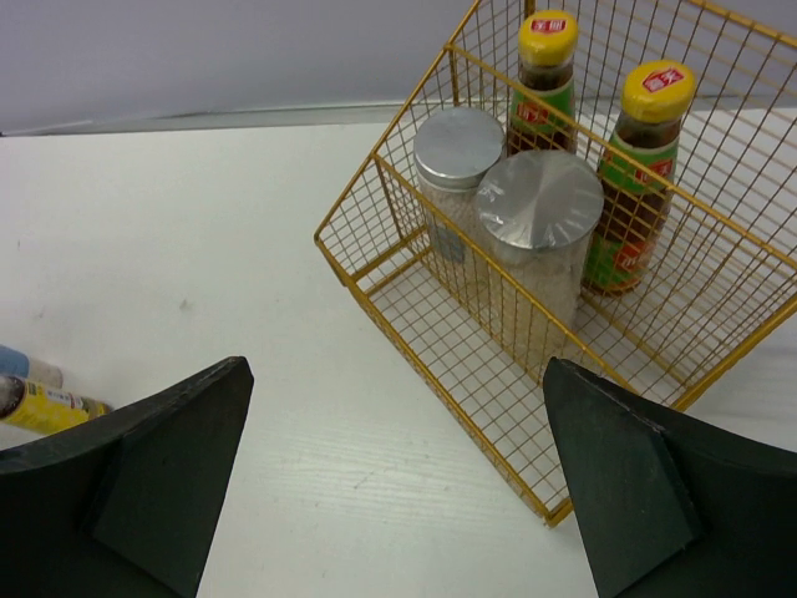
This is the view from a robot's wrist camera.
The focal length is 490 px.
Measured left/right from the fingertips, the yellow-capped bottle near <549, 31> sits 8 cm to the right.
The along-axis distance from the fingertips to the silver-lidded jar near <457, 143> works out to 19 cm.
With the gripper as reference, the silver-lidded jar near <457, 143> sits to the right.
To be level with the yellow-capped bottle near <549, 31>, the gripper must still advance 21 cm.
